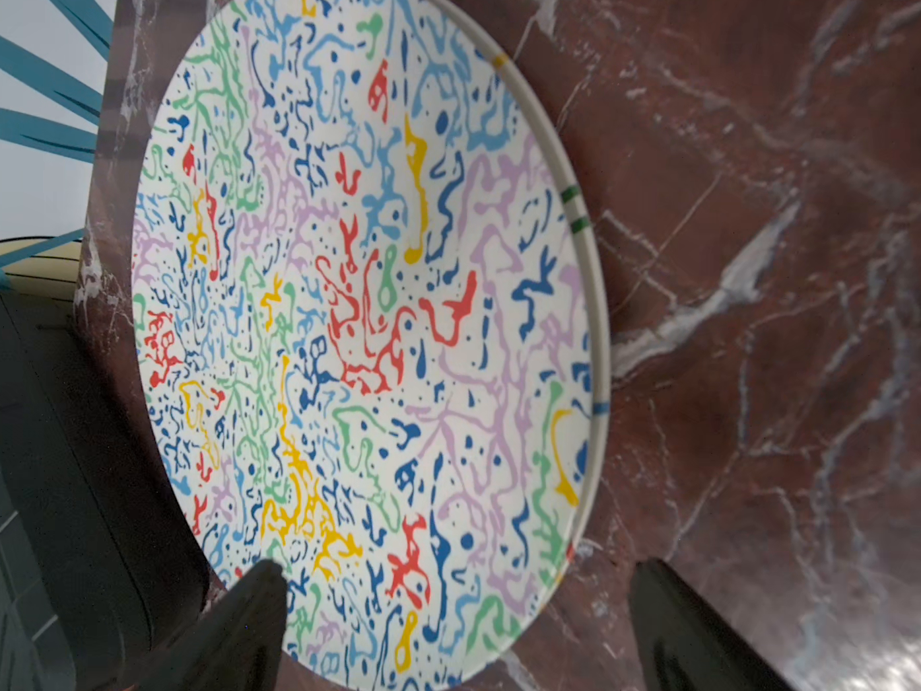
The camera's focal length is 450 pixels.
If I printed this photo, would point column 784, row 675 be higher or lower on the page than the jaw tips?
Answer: Point column 784, row 675 is lower in the photo.
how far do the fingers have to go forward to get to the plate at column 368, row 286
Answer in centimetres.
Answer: Around 8.8 centimetres forward.
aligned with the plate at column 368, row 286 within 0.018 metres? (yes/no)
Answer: no
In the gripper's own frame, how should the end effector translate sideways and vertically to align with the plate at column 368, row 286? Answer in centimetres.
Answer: Go 3.3 centimetres left and 2.8 centimetres up.
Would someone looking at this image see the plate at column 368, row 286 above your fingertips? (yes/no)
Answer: Yes.
